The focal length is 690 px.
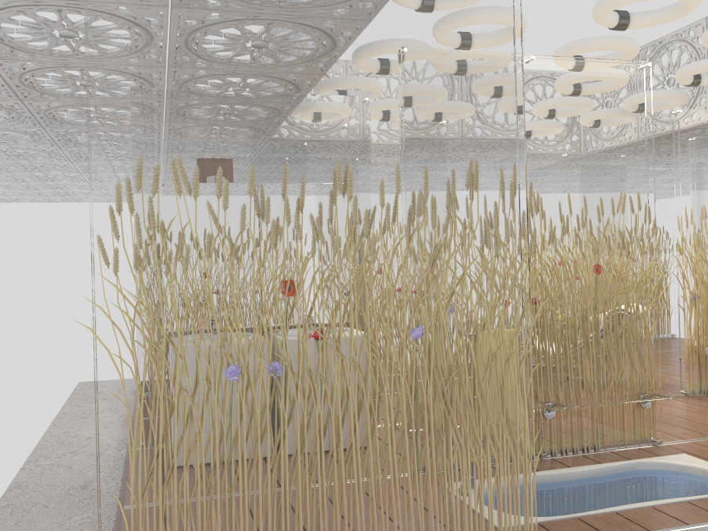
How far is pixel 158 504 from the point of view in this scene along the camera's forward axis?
2.60 meters

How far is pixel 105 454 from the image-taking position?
2.54 meters

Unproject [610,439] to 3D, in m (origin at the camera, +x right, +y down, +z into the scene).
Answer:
(1.70, 1.15, 4.59)

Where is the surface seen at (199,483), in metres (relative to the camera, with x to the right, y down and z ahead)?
(-0.59, 0.83, 2.64)

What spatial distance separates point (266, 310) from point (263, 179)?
514 mm

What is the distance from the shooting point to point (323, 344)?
2.77m

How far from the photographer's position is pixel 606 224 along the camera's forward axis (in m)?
4.58

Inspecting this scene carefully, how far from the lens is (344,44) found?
2.80m

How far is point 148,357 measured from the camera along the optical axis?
8.49ft

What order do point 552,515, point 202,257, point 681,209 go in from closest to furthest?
1. point 202,257
2. point 552,515
3. point 681,209

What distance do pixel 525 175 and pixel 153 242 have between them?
1.59m

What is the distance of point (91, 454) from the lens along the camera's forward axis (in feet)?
18.1

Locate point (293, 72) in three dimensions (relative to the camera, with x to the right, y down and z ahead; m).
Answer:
(-0.24, -0.77, 2.74)

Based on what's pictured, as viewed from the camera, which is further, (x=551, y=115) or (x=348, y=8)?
(x=551, y=115)

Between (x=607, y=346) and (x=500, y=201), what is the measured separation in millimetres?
2066

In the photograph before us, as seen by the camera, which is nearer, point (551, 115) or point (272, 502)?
point (272, 502)

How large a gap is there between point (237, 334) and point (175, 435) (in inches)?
17.4

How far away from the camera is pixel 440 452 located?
291cm

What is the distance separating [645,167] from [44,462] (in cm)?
490

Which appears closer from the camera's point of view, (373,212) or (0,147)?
(373,212)

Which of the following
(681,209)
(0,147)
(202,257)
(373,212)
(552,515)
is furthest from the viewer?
(0,147)

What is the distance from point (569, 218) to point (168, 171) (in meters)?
2.83

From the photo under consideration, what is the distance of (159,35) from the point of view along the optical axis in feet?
8.53
